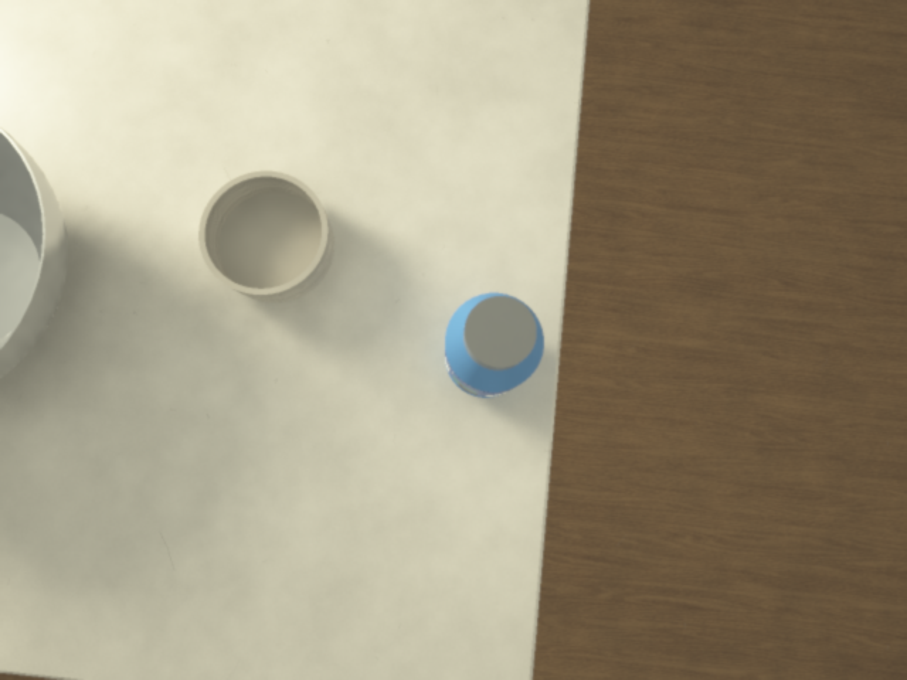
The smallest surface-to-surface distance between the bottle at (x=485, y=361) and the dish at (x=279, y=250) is 80 mm.
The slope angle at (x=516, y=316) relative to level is 0°.
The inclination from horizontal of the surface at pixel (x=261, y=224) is 0°.
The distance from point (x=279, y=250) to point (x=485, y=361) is 160 mm.
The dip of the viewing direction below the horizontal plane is 82°.
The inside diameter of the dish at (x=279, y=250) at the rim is 63 mm.
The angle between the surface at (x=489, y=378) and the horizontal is 62°.
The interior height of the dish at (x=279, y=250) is 20 mm.
